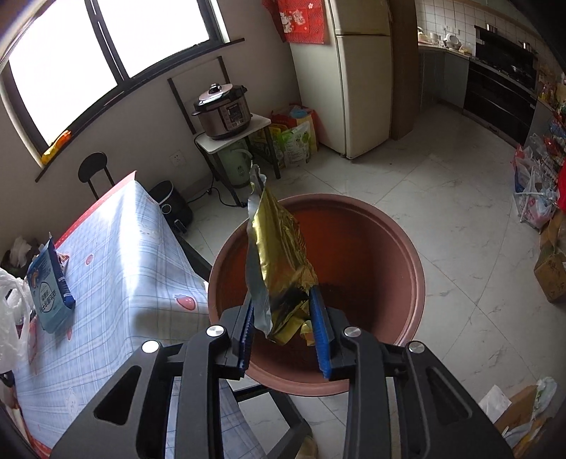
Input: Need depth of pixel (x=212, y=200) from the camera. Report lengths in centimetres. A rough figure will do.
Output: 141 centimetres
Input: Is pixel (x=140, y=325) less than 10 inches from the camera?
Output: yes
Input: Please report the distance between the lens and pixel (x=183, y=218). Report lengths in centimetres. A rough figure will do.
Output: 127 centimetres
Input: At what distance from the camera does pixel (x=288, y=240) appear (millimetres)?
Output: 115 millimetres
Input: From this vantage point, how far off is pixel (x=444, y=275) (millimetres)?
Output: 814 millimetres
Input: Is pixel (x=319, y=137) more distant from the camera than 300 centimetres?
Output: no
